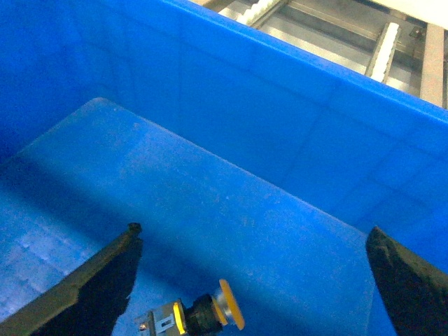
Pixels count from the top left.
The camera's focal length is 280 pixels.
The end effector reaches the yellow button located at (199, 318) with its fingertips after moving 3.1 centimeters left, 12.5 centimeters down and 4.9 centimeters forward.
